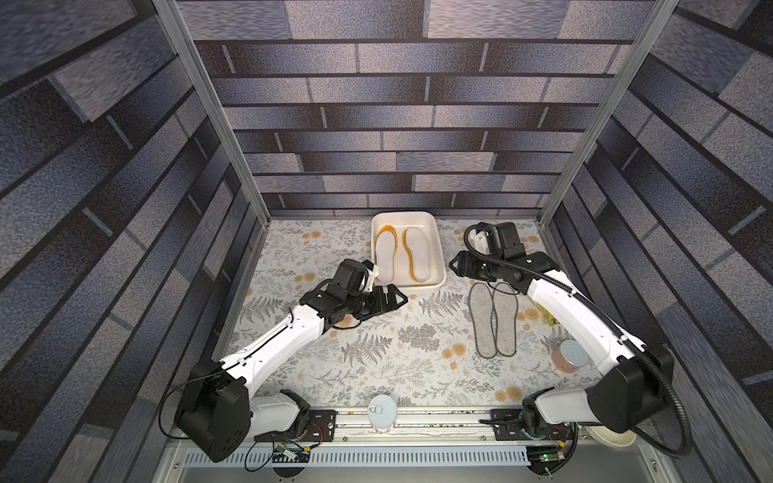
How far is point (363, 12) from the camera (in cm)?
74.0
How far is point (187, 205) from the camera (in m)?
0.801
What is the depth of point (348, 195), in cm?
119.0
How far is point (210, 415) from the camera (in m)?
0.412
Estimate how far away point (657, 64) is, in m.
0.743
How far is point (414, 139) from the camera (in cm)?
100.7
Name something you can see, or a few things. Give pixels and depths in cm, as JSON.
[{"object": "aluminium front rail", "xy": [443, 424], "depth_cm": 77.3}]
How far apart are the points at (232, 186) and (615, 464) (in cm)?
137.2
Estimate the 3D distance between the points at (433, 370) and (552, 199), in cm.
81.8
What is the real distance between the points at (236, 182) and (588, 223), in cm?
125.9
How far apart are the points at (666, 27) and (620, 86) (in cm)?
14.3
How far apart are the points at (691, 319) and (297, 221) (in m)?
1.232
